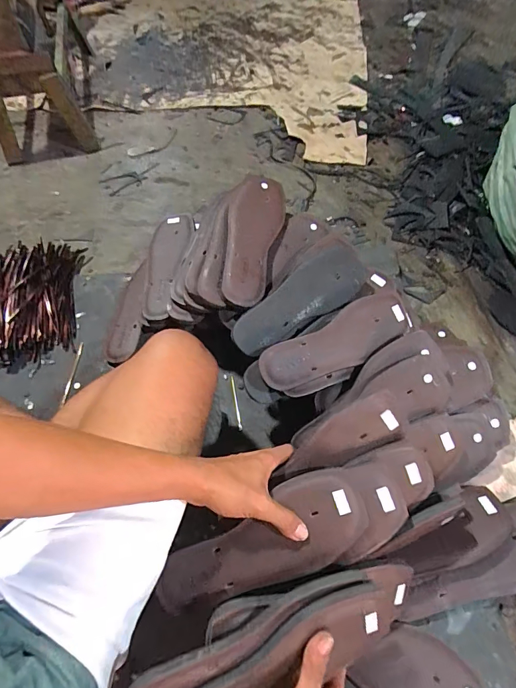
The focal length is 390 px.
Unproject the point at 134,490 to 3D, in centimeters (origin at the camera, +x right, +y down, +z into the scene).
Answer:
(-11.4, 13.5, 36.1)

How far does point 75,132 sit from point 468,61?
1.217 m

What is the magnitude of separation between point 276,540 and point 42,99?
4.378 ft

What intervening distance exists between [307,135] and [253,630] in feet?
3.594

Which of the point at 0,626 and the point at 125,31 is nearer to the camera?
the point at 0,626

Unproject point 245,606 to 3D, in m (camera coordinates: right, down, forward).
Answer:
(-0.013, 0.262, 0.389)

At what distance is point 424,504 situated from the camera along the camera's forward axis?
0.459 metres

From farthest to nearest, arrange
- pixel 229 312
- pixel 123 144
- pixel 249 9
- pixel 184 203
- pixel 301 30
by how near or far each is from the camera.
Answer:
1. pixel 249 9
2. pixel 301 30
3. pixel 123 144
4. pixel 184 203
5. pixel 229 312

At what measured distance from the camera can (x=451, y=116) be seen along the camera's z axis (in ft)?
3.419

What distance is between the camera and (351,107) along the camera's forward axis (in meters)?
1.128

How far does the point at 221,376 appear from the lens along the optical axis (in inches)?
26.87

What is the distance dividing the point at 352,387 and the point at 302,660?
1.070ft

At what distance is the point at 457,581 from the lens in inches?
19.38

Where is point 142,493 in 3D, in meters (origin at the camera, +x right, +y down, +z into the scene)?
(-0.108, 0.140, 0.365)

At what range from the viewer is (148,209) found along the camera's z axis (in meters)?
0.971

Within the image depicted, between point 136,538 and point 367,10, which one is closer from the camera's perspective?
point 136,538

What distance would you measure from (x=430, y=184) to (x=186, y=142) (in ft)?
2.089

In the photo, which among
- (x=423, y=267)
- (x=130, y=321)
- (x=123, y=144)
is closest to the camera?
(x=130, y=321)

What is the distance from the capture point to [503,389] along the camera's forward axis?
0.646 m

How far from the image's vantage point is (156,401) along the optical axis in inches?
17.49

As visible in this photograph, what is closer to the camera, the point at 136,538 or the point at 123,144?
the point at 136,538

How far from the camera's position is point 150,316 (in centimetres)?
67.6

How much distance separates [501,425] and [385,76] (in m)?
1.141
